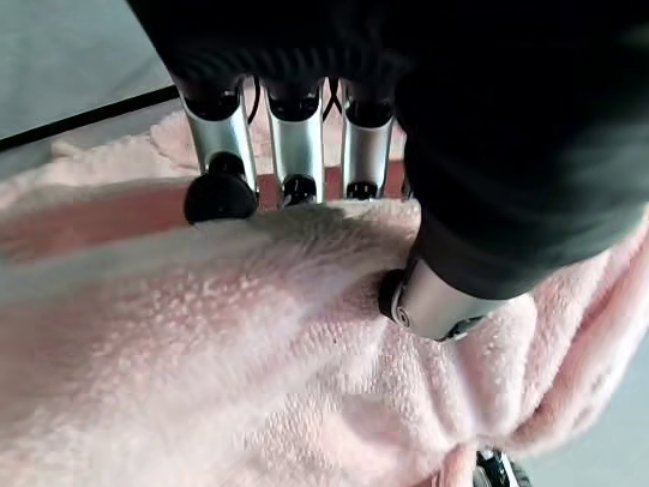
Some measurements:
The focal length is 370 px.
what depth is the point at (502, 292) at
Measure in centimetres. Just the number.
8.2
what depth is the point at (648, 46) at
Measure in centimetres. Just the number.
4.0
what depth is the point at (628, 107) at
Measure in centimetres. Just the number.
4.4
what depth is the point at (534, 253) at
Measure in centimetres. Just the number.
6.4
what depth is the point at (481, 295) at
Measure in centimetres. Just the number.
8.5
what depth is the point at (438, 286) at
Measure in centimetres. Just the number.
8.9
